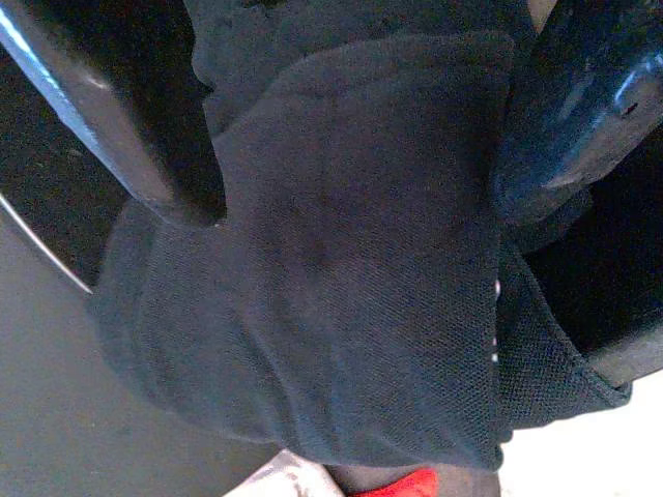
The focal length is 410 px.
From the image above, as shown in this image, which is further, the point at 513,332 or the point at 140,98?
the point at 513,332

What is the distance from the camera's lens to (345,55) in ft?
0.395

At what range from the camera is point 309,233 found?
116 millimetres

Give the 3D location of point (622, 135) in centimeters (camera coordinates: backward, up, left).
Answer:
(-6.4, 1.8, -4.5)

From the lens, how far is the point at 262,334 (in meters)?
0.123

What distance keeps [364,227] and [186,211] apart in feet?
0.142

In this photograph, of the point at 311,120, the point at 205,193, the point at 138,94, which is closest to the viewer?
the point at 138,94

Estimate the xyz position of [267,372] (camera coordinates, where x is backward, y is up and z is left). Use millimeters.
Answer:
(-127, -37, 20)

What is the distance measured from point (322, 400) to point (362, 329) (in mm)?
29

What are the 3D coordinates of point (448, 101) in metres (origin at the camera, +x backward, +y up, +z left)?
(-0.105, 0.038, -0.029)

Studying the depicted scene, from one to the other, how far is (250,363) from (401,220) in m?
0.066

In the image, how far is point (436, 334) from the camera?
0.097 metres

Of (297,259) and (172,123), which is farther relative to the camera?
(297,259)

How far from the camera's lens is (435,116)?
4.12 inches

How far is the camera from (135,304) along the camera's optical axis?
15.7 centimetres

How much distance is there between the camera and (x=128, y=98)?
6.0 centimetres

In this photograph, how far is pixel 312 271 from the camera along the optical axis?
0.374 ft

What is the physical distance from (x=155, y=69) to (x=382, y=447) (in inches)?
4.17

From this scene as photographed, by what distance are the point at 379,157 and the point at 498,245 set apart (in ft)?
0.121

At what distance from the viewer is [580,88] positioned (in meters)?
0.062

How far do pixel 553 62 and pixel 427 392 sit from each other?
0.073 meters

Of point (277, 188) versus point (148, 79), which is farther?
point (277, 188)

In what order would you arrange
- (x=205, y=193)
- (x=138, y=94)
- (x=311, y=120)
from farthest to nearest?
(x=311, y=120)
(x=205, y=193)
(x=138, y=94)
